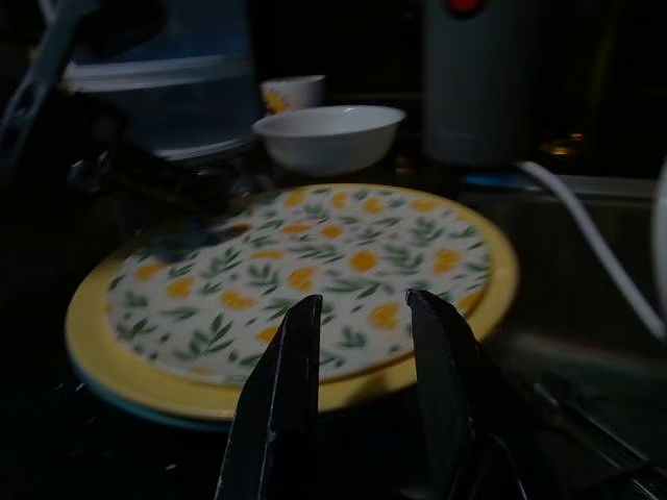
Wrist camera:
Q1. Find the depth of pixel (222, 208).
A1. Pixel (222, 208) sits about 286 millimeters away.

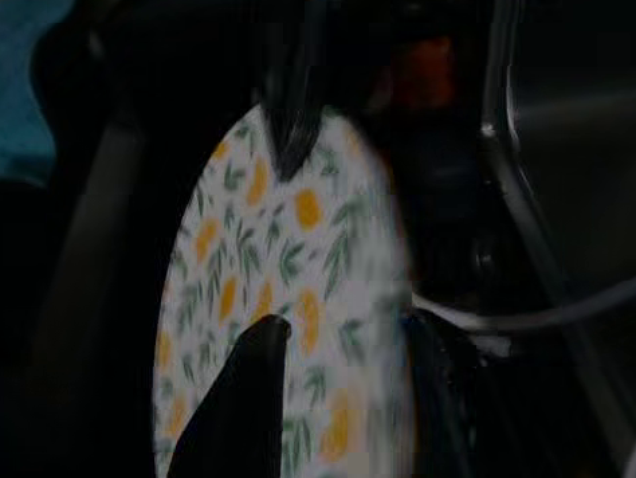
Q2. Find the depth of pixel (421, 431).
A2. Pixel (421, 431) sits about 79 millimeters away.

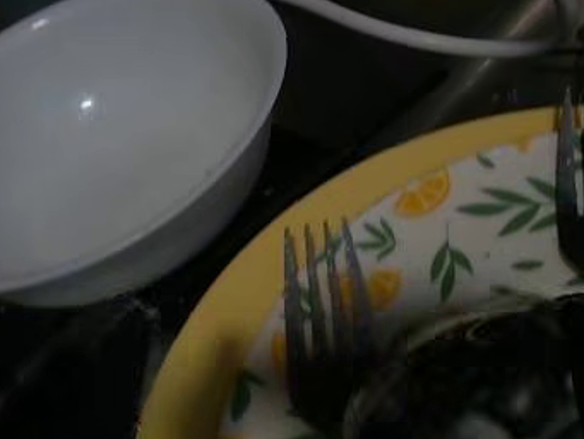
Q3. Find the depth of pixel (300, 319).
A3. Pixel (300, 319) sits about 187 millimeters away.

